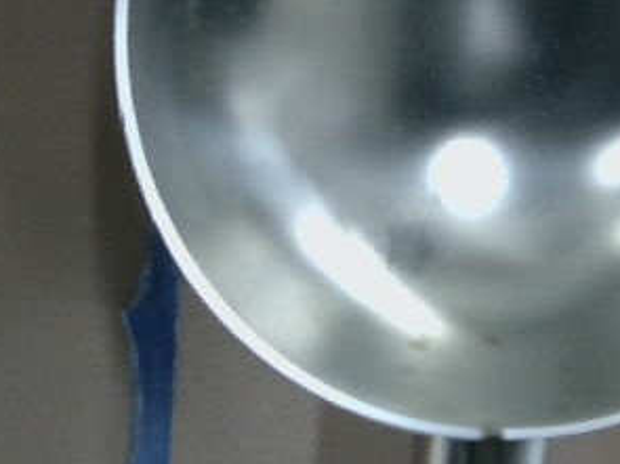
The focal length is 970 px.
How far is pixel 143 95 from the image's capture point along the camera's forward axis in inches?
4.81

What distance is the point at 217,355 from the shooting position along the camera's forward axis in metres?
0.176

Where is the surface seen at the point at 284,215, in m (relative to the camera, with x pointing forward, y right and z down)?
(0.128, -0.003, -0.002)

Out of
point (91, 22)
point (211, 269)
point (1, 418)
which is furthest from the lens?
point (1, 418)

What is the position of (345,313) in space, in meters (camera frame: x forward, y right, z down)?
(0.124, 0.005, 0.010)

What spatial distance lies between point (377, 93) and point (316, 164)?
0.043 ft

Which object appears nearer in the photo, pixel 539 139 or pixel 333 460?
pixel 539 139

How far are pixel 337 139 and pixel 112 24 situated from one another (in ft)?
0.142

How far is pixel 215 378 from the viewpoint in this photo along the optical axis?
0.178 m

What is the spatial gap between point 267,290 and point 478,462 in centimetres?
5.6

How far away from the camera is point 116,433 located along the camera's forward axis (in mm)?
182

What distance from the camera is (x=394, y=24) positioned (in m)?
0.131

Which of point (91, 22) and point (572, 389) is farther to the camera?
point (91, 22)

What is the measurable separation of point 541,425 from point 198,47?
0.211 feet

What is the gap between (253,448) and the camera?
186 mm

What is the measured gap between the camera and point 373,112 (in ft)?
0.432

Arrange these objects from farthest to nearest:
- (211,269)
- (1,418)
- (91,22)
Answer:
(1,418)
(91,22)
(211,269)

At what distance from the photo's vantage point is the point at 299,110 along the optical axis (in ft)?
0.426

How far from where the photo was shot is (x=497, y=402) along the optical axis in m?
0.121

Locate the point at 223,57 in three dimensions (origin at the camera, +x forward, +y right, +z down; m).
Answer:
(0.128, -0.011, -0.023)

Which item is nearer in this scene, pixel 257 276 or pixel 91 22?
pixel 257 276

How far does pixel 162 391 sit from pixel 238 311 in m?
0.066
